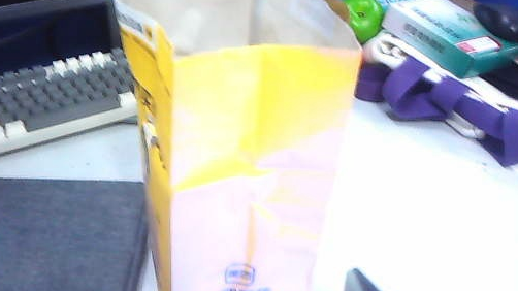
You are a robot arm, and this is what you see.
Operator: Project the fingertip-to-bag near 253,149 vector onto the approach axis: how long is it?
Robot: 13.9 centimeters
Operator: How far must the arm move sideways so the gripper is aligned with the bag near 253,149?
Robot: 3.1 centimeters right
